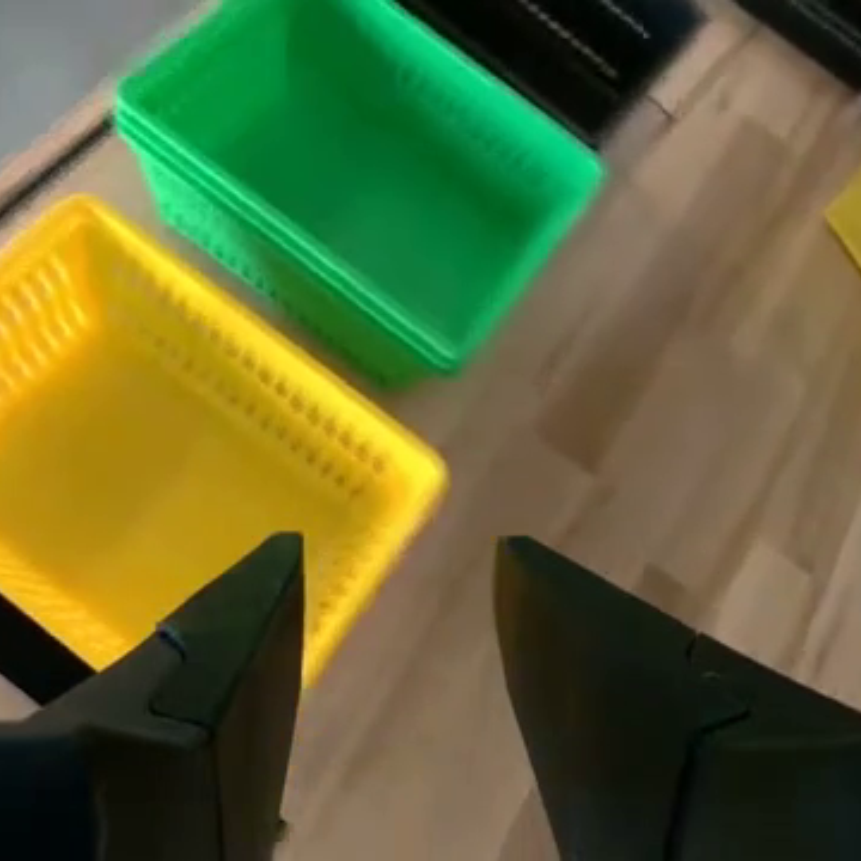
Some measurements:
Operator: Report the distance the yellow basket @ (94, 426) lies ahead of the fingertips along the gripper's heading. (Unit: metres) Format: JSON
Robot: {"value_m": 0.171}
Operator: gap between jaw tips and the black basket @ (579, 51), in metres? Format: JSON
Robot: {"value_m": 0.366}
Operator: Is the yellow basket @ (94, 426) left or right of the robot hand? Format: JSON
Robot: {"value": "left"}
